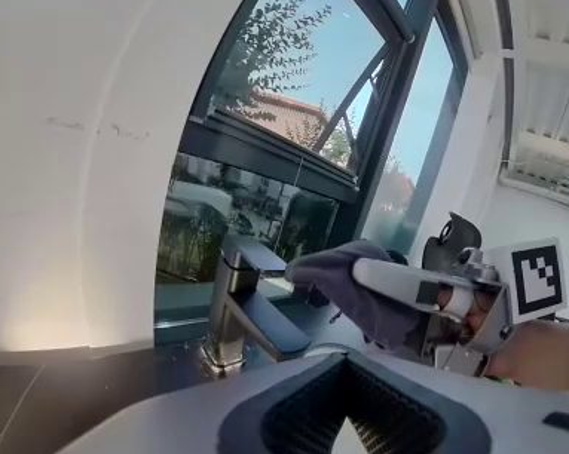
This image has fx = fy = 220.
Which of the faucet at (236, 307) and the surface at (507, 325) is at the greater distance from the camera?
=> faucet at (236, 307)
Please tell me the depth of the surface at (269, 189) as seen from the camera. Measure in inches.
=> 33.8
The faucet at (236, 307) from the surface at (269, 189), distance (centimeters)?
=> 64.8
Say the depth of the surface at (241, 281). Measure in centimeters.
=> 27.1
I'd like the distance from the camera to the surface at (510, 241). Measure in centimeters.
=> 271.9
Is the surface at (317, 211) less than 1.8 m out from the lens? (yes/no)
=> yes
